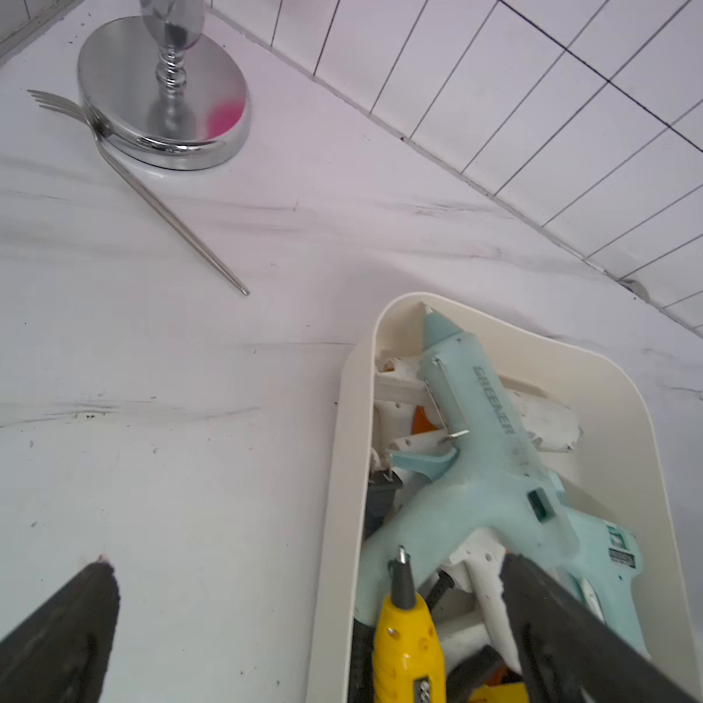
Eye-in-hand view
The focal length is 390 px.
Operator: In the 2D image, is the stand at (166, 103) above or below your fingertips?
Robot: above
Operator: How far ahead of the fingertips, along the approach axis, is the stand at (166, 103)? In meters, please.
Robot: 0.330 m
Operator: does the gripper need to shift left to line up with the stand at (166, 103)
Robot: yes
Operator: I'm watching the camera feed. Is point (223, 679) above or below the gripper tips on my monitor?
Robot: below
